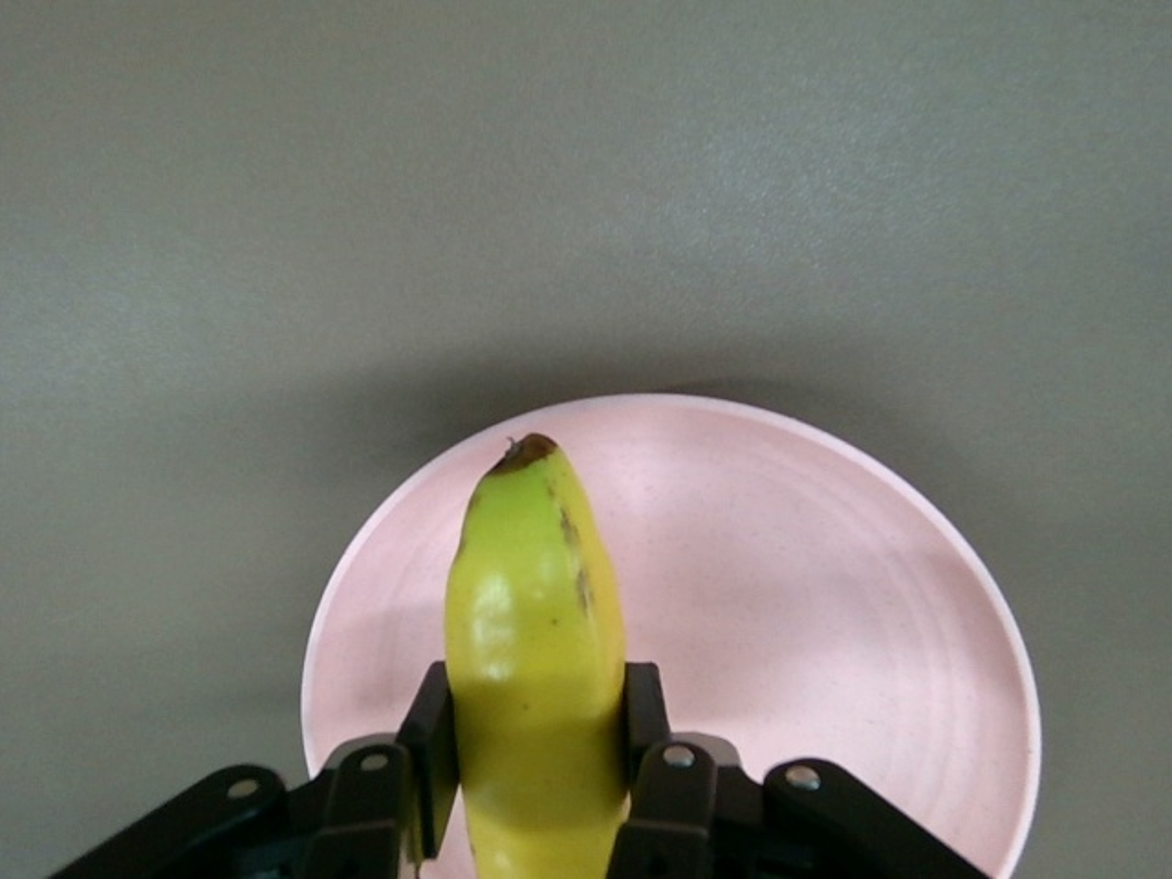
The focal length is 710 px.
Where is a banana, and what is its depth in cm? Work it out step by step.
Position in the image: (533, 640)
Edges: (445, 656), (625, 656)
Size in pixels = 625 - 445 = 180 px
Real size: about 3.6 cm
Distance from the camera = focal length * real size / size in pixels = 710 * 3.6 / 180 = 14.2 cm
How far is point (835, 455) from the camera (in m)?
0.178
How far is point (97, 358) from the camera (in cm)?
21.1
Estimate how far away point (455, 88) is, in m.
0.185
